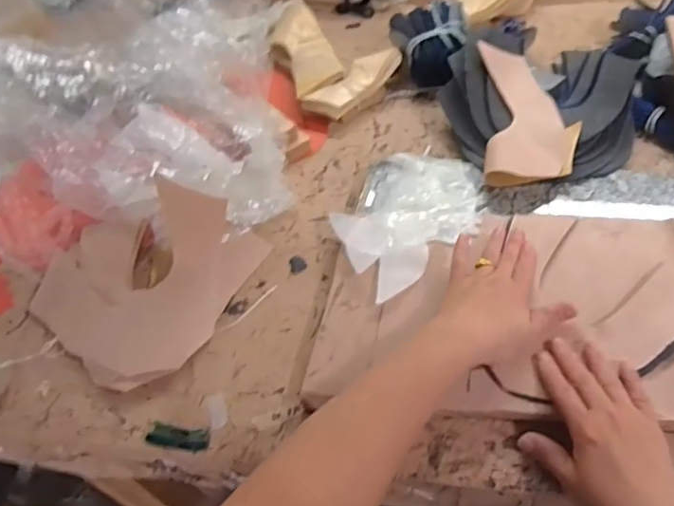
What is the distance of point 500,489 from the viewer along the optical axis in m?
0.45

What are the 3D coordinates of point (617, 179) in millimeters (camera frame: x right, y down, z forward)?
(315, -82, 592)

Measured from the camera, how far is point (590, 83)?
2.143 feet

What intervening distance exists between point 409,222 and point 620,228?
0.22 meters

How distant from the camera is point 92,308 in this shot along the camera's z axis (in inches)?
24.94

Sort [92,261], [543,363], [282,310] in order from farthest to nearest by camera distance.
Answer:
[92,261]
[282,310]
[543,363]

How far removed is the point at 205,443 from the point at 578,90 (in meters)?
0.55

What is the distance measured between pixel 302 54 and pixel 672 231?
53.4cm

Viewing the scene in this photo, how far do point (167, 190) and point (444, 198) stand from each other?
0.28 m

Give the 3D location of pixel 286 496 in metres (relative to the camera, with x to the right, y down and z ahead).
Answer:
(-0.028, 0.158, 0.399)

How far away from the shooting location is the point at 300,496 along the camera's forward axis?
39.9 centimetres

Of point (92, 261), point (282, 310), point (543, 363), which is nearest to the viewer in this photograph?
point (543, 363)

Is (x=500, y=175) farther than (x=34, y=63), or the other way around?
(x=500, y=175)

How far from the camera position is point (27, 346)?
629 millimetres

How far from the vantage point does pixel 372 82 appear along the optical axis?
0.76 metres

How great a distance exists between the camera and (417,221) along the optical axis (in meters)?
0.60

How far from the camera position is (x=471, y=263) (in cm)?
53.4

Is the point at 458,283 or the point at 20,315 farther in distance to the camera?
the point at 20,315

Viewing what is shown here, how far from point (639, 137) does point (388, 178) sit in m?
0.32

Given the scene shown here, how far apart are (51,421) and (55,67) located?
1.014 feet

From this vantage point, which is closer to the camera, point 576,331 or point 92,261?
point 576,331

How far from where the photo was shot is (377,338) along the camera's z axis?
1.759 feet

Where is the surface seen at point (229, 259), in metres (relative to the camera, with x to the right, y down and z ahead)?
(-0.104, 0.006, 0.635)
